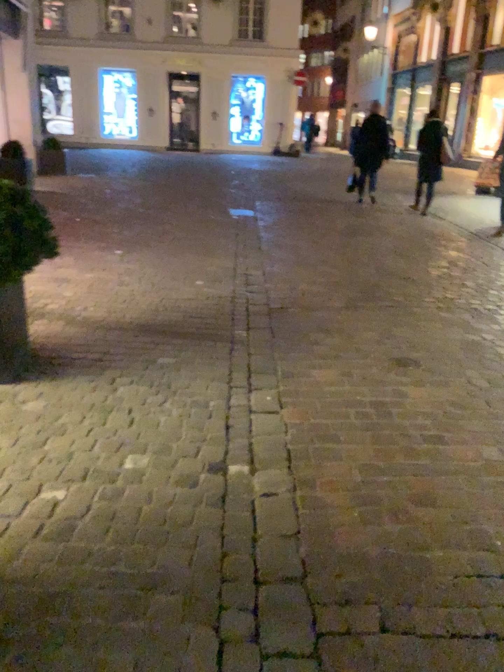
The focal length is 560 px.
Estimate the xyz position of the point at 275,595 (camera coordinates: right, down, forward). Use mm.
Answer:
(72, 779, 1636)

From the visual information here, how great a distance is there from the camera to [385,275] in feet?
16.2

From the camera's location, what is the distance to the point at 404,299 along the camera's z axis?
432 centimetres

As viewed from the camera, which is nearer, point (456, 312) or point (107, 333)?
point (107, 333)

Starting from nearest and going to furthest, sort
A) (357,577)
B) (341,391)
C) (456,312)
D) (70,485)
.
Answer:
(357,577)
(70,485)
(341,391)
(456,312)

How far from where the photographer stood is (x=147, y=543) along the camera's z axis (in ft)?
5.90

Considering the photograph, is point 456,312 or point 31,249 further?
point 456,312

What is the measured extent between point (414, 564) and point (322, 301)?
8.72 ft

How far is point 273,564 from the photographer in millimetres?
1748

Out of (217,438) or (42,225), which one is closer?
(217,438)

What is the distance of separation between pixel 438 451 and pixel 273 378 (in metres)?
0.97

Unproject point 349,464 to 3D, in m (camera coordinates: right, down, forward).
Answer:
(0.39, 0.55, 2.26)

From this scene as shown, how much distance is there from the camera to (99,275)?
458 centimetres

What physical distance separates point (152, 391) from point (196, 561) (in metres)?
1.18

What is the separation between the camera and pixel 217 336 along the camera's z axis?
3.55 meters

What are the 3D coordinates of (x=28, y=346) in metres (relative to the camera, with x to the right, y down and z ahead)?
(-1.26, 0.10, 3.17)

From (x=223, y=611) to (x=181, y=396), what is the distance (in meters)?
1.31

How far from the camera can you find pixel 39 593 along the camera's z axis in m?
1.58

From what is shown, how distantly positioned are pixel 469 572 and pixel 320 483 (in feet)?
1.99

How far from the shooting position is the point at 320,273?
4984mm

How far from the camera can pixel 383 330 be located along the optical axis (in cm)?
367

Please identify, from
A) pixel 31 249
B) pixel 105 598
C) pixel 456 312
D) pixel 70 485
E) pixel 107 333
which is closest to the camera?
pixel 105 598

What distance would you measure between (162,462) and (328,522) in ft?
2.29
